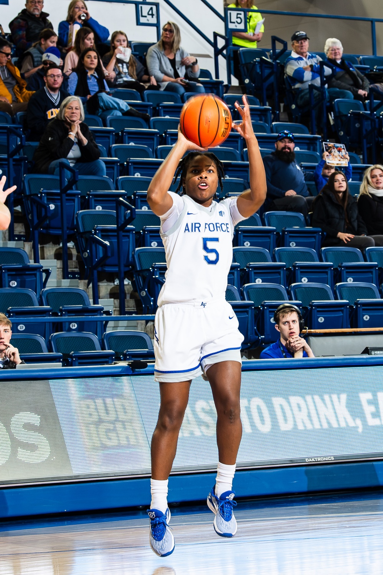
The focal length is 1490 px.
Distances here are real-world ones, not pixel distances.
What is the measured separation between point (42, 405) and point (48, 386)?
122 millimetres

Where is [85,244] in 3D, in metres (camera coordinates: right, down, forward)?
(-1.10, -0.45, 15.48)

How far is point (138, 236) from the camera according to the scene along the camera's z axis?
16234mm

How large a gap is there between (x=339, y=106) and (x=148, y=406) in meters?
16.2

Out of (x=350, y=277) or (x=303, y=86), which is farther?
(x=303, y=86)

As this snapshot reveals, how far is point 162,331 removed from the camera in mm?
6562

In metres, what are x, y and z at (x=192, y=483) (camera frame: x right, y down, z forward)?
(0.01, 1.08, 8.21)

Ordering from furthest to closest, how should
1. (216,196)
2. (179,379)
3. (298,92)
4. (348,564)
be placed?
(298,92)
(216,196)
(179,379)
(348,564)

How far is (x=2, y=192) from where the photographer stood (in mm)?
5777

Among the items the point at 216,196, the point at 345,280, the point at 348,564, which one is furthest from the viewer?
the point at 345,280

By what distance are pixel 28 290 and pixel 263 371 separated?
500 cm

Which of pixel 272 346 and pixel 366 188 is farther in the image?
pixel 366 188

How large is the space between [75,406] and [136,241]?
831 cm

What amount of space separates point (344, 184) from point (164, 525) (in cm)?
1225

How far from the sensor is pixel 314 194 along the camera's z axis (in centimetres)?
2053

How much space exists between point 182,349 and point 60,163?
9.41 meters

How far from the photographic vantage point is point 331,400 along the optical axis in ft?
29.2

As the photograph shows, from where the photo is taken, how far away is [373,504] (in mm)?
7937

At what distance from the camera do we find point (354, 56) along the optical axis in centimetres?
2852

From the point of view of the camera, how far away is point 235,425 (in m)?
6.57

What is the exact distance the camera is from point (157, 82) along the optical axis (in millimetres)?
23172

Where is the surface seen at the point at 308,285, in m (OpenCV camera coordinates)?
(1.21, -0.02, 15.34)

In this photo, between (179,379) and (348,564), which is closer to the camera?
(348,564)
